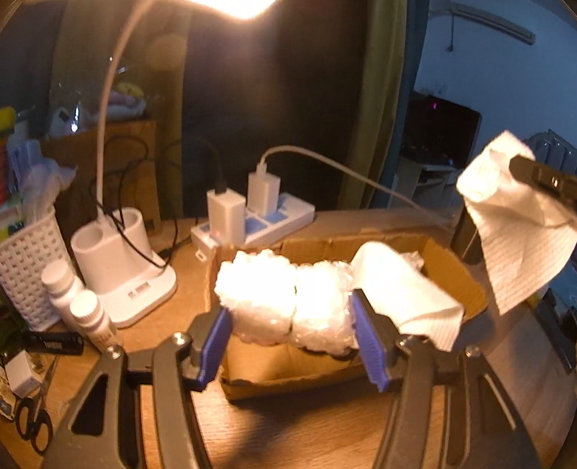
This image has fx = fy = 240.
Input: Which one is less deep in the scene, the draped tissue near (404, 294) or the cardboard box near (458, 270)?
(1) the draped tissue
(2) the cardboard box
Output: 1
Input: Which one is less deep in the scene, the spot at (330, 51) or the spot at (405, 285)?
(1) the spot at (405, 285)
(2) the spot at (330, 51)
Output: 1
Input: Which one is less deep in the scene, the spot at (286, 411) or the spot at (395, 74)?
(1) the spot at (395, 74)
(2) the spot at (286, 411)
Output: 2
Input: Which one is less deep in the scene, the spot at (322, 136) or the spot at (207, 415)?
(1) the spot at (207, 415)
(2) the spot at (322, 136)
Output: 1
